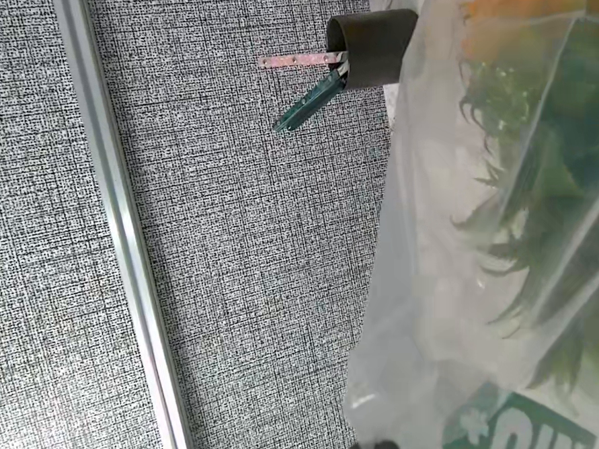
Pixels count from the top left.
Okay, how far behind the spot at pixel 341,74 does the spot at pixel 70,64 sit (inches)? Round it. 4 in
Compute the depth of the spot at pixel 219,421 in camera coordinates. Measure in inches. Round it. 29 in
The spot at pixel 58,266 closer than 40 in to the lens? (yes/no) yes
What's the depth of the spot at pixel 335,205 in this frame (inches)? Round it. 29 in
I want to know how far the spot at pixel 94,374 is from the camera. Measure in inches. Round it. 27 in
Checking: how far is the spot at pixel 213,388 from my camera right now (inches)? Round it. 28 in
